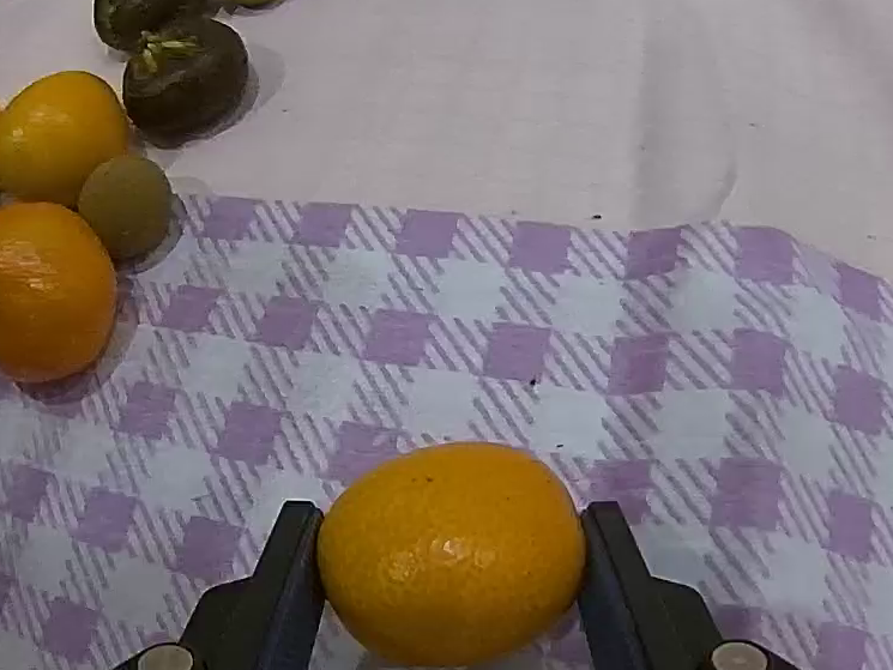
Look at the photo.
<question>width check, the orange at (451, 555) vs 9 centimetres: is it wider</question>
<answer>no</answer>
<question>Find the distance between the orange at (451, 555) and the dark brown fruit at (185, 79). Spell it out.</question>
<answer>fourteen centimetres</answer>
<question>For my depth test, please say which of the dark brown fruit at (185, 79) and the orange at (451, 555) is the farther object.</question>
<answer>the dark brown fruit</answer>
